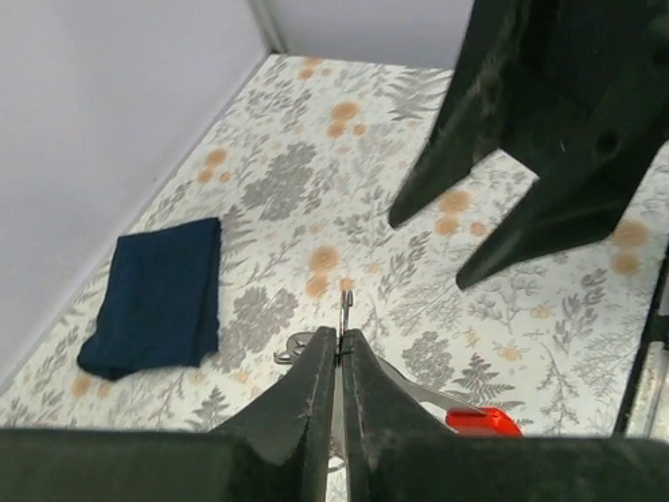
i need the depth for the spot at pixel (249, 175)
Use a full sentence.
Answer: The distance from the camera to the spot at pixel (249, 175) is 81.1 cm.
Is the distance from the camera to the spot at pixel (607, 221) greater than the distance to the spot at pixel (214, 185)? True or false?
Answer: False.
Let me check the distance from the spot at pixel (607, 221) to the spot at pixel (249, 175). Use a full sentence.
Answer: Between the spot at pixel (607, 221) and the spot at pixel (249, 175), the distance is 64.1 cm.
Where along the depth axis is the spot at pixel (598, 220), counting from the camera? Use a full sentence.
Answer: The distance from the camera to the spot at pixel (598, 220) is 23.0 cm.
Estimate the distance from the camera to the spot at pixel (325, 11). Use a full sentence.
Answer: The spot at pixel (325, 11) sits 91.1 cm from the camera.
